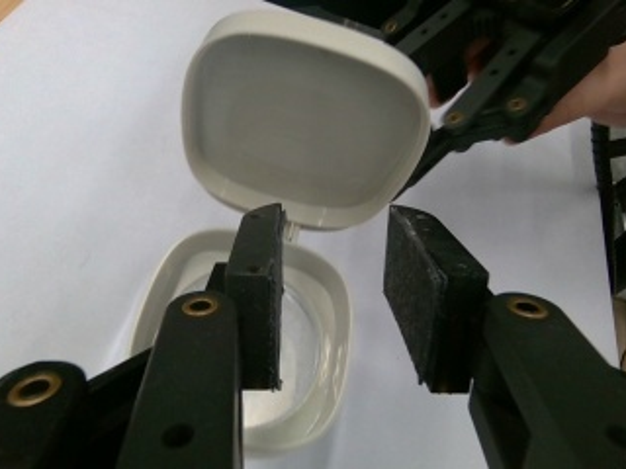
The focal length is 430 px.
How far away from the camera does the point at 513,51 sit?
0.569ft

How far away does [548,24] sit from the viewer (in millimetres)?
171

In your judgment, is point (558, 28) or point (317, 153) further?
point (558, 28)

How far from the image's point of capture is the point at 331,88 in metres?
0.119

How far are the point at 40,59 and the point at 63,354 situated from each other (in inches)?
8.85

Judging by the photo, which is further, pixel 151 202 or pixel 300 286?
pixel 151 202

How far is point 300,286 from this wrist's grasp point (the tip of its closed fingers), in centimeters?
6.8

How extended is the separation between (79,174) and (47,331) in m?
0.103

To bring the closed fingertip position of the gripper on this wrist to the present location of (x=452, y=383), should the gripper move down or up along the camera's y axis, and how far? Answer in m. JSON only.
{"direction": "down", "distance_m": 0.026}

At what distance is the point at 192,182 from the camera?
286 millimetres

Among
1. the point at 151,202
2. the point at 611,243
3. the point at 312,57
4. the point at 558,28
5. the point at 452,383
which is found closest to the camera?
the point at 452,383

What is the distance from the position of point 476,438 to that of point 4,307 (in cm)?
27.3

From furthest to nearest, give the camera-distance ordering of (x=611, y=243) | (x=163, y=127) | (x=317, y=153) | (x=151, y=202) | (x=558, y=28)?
(x=611, y=243) → (x=163, y=127) → (x=151, y=202) → (x=558, y=28) → (x=317, y=153)

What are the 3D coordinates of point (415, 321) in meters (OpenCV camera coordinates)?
(0.021, 0.018, 0.088)

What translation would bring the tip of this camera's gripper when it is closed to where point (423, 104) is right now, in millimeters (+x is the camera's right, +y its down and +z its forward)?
(25, -37, 5)

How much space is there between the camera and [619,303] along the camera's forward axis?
1.255 feet

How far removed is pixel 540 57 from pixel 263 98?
11.3 centimetres

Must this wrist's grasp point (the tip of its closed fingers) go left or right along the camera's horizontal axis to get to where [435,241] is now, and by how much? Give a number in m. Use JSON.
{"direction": "right", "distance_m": 0.021}

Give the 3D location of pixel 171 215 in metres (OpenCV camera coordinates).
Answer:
(-0.092, -0.012, 0.270)

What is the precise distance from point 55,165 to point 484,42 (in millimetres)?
261

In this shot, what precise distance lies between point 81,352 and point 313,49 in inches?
7.88

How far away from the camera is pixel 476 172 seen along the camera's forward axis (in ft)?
1.129

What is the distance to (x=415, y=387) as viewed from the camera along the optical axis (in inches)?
9.96

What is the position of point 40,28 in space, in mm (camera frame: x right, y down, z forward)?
(-213, -161, 319)

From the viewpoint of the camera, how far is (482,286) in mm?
77

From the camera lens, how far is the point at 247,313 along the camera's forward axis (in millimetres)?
78

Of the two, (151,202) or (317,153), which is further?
(151,202)
